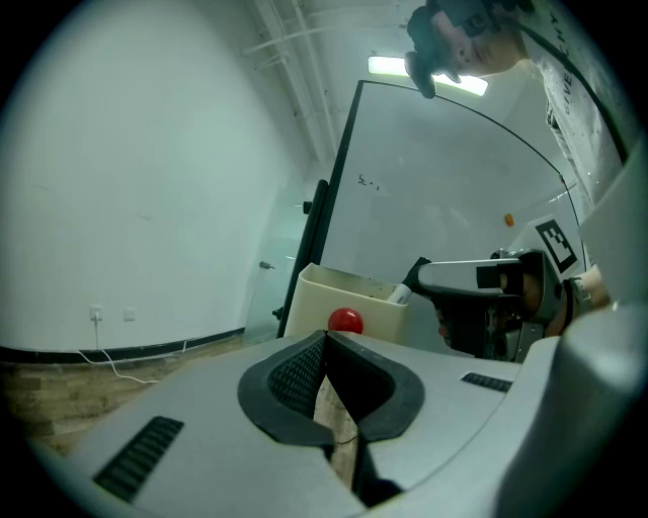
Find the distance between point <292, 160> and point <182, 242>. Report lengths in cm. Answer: 185.2 cm.
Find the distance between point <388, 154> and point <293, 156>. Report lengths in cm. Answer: 229.1 cm.
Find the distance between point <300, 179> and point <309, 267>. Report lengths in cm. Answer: 257.0 cm.
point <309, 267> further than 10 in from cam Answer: No.
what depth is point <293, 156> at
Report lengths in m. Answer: 2.055 m.
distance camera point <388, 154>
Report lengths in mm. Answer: 285 mm.
